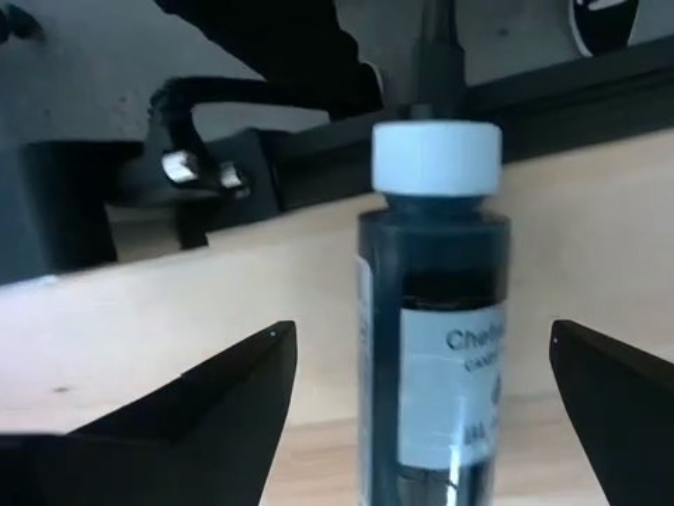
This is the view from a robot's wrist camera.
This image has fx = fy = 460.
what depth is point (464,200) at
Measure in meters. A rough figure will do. 0.08 meters
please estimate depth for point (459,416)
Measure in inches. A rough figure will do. 3 inches
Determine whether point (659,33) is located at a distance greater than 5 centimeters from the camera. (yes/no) yes
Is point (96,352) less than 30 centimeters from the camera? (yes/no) yes
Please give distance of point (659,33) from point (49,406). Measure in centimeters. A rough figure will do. 21 centimeters
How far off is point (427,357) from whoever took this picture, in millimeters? 86 millimeters
